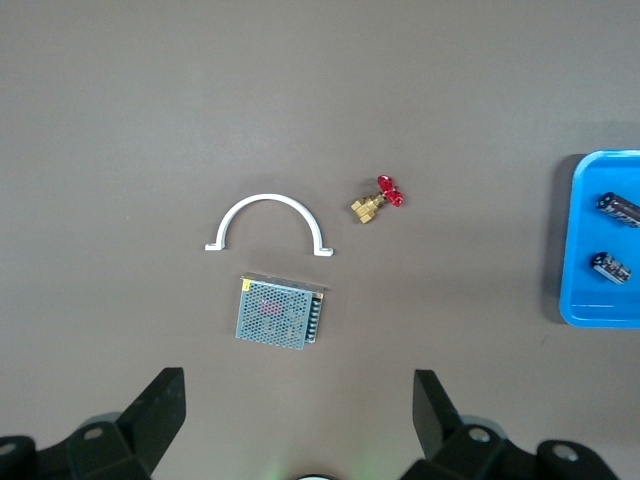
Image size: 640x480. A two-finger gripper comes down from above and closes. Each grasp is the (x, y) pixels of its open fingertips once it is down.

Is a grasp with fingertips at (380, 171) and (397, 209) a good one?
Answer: Yes

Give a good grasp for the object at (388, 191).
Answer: [[377, 198], [400, 182]]

